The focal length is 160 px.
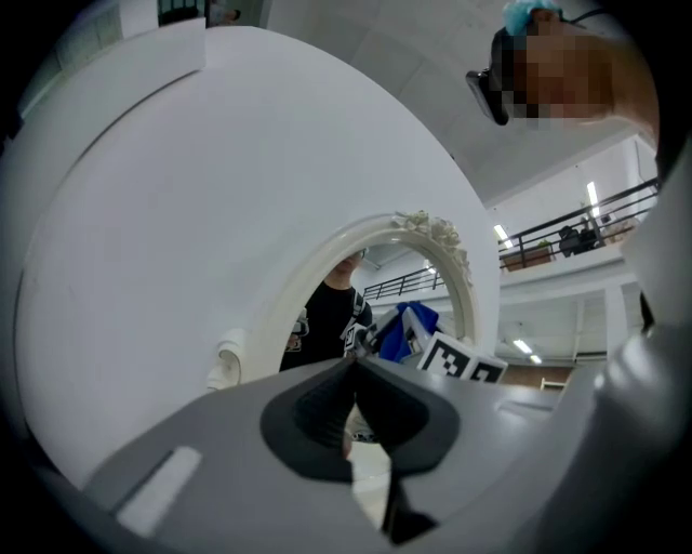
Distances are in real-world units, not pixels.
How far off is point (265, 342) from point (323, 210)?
24.9cm

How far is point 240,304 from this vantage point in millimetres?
218

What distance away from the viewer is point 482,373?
133mm

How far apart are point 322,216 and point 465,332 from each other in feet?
1.556

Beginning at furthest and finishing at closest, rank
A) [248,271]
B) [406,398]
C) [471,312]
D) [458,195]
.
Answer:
[458,195]
[471,312]
[248,271]
[406,398]

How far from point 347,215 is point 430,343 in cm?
26.7

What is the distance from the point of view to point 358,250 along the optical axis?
0.294 m

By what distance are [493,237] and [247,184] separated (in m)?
1.046

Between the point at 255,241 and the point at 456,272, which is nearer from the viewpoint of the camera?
the point at 255,241

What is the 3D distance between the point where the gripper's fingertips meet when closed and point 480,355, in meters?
0.137

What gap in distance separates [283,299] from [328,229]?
148 millimetres

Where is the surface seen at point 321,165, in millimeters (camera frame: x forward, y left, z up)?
(326, 67, 257)

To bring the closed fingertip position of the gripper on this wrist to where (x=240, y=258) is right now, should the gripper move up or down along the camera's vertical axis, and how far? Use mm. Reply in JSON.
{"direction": "up", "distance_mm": 85}

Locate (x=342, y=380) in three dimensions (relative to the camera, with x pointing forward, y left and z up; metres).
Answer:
(0.092, 0.006, -0.064)

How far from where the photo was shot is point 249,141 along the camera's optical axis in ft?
0.898

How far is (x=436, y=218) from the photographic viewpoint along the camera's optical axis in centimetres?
36.3

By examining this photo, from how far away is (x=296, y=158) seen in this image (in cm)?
30.5

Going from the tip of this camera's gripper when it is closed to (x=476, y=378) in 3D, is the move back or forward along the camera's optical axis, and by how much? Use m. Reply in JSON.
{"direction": "forward", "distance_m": 0.023}

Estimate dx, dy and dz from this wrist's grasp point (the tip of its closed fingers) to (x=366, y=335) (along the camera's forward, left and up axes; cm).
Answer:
(27.2, -2.8, -8.8)

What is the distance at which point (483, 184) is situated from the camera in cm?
291.2

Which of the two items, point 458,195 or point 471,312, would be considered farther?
point 458,195

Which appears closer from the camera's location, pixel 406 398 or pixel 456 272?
pixel 406 398

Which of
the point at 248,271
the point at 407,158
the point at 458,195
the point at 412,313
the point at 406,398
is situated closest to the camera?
the point at 406,398

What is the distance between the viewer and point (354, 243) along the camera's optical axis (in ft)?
0.918

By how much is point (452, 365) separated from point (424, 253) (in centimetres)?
31.6

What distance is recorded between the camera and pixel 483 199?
310.8 centimetres

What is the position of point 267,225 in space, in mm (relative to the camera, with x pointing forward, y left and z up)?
(256, 143, 90)
